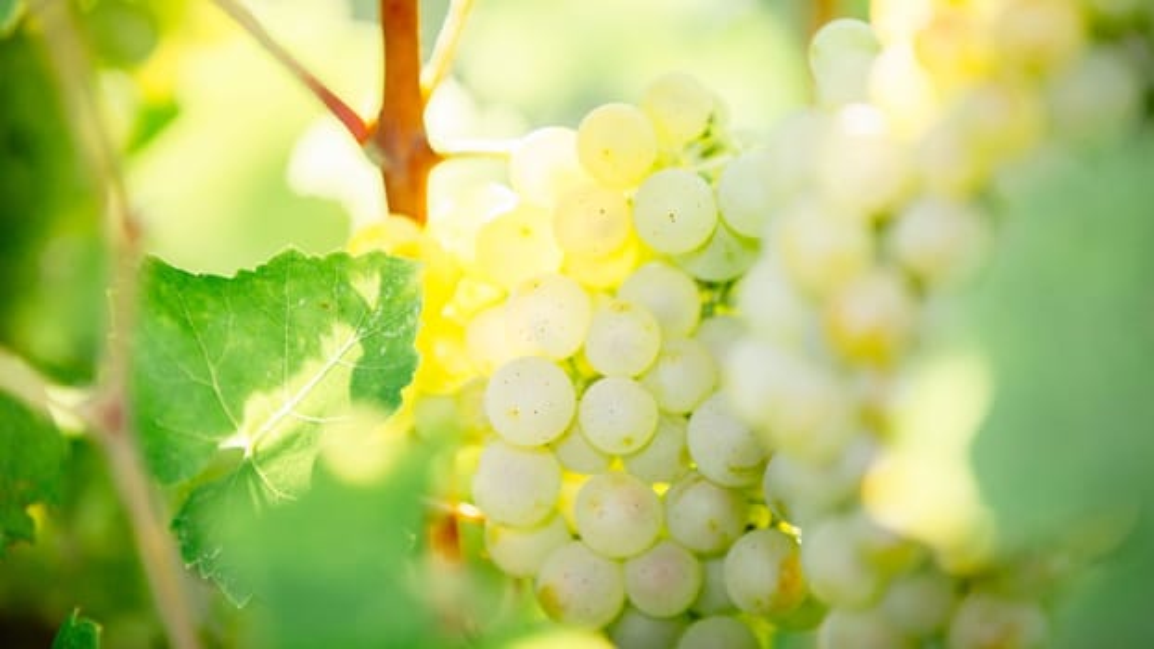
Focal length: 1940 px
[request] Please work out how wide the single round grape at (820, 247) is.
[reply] 0.6 inches
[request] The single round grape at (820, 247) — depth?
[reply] 10.1 inches
